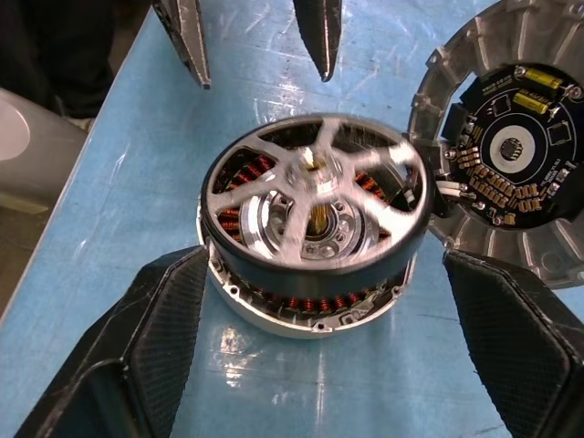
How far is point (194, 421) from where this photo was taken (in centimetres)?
13.0

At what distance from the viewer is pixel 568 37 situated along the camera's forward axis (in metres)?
0.100

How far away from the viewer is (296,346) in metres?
0.148

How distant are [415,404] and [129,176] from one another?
16.1 cm

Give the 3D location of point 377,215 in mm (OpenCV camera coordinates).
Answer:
(25, -1, 99)

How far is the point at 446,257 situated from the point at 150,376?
0.256 feet

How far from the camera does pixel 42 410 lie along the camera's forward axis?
0.054 m

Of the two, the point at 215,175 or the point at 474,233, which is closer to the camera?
the point at 215,175

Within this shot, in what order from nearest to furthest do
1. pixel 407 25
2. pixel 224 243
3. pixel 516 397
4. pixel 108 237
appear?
pixel 516 397 → pixel 224 243 → pixel 108 237 → pixel 407 25

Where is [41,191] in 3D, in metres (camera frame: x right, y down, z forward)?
(-0.213, -0.025, 0.310)

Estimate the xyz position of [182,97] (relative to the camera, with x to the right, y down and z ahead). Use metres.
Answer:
(-0.058, -0.068, 0.198)

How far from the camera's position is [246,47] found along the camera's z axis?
22.7 centimetres

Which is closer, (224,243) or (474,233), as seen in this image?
(224,243)

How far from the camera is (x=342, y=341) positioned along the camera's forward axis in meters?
0.152

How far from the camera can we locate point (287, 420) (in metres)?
0.136

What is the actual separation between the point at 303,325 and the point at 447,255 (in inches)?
2.15

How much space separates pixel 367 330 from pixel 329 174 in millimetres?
83

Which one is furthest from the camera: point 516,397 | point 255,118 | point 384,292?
point 255,118

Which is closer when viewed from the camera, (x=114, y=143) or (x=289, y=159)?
(x=289, y=159)

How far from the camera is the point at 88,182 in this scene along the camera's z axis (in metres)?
0.165

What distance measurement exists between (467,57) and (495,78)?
0.48 inches

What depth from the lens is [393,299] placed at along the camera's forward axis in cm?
12.9

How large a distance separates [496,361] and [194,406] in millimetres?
103
